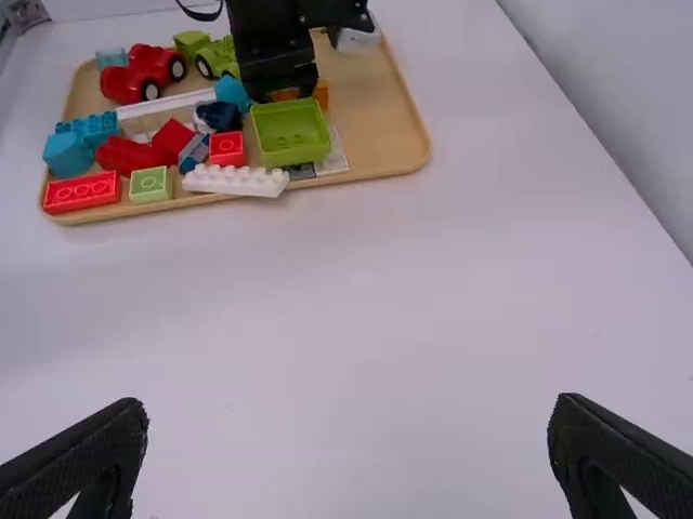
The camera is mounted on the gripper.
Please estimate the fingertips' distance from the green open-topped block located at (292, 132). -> ~357 mm.
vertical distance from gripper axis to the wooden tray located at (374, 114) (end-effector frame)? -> 18 mm up.
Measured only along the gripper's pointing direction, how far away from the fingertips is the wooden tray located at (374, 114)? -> ~422 mm.
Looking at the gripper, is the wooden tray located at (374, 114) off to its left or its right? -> Right.
